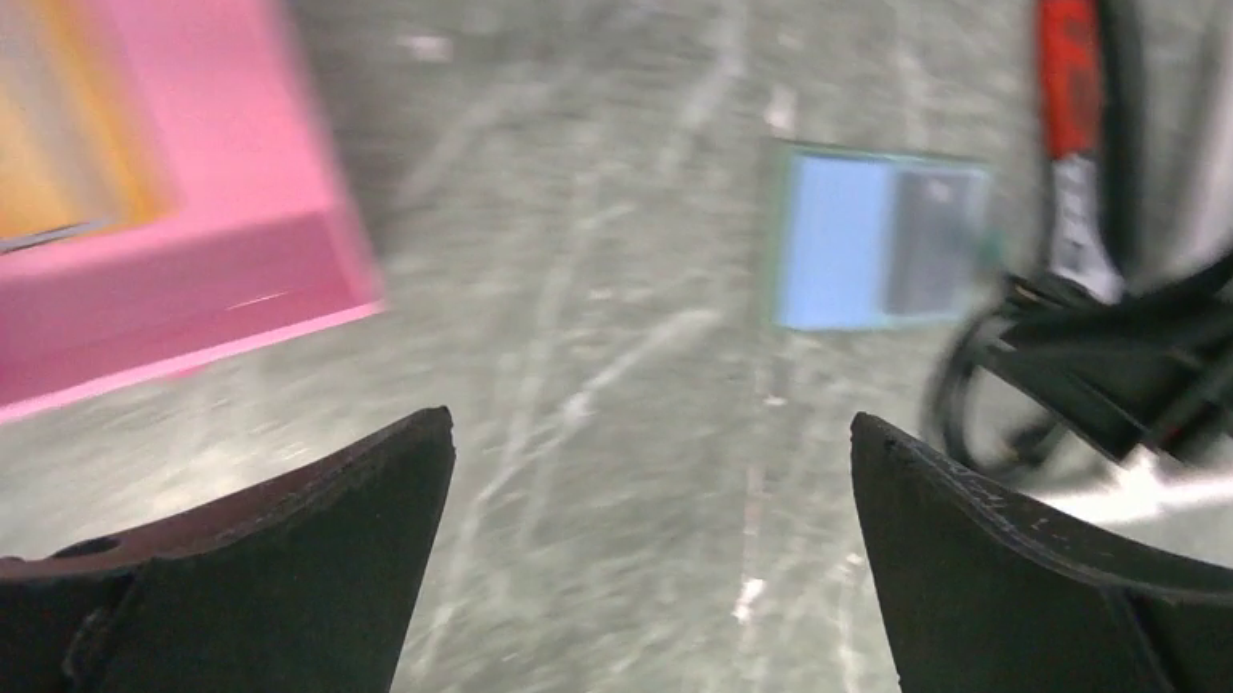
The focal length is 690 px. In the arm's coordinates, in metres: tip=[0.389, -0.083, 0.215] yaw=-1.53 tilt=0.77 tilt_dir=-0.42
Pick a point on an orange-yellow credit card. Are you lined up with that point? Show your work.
Orange-yellow credit card: at (77, 167)
Where the gripper would land if it went straight down: (498, 295)
Gap right in the picture ≈ -0.153 m
Gap up in the picture ≈ 0.056 m
Picture right, in the arm's axes = (cos(yaw), sin(yaw)) = (cos(-1.53), sin(-1.53)) = (0.041, -0.999)
Picture up, in the arm's axes = (-sin(yaw), cos(yaw)) = (0.999, 0.041)
Move = gap right * picture right + gap up * picture up = -0.153 * (0.041, -0.999) + 0.056 * (0.999, 0.041) = (0.050, 0.155) m
Target = tip + move = (0.389, -0.083) + (0.050, 0.155) = (0.439, 0.072) m
Distance to move = sqrt(0.050^2 + 0.155^2) = 0.163 m
Lined up (within 0.02 m)? 0.163 >= 0.02, so no
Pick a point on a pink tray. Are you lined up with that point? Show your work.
Pink tray: at (138, 303)
Where the gripper would land if it went straight down: (498, 295)
Gap right in the picture ≈ -0.143 m
Gap up in the picture ≈ 0.004 m
Picture right, in the arm's axes = (cos(yaw), sin(yaw)) = (cos(-1.53), sin(-1.53)) = (0.041, -0.999)
Picture up, in the arm's axes = (-sin(yaw), cos(yaw)) = (0.999, 0.041)
Move = gap right * picture right + gap up * picture up = -0.143 * (0.041, -0.999) + 0.004 * (0.999, 0.041) = (-0.002, 0.143) m
Target = tip + move = (0.389, -0.083) + (-0.002, 0.143) = (0.387, 0.060) m
Distance to move = sqrt((-0.002)^2 + 0.143^2) = 0.143 m
Lined up (within 0.02 m)? 0.143 >= 0.02, so no
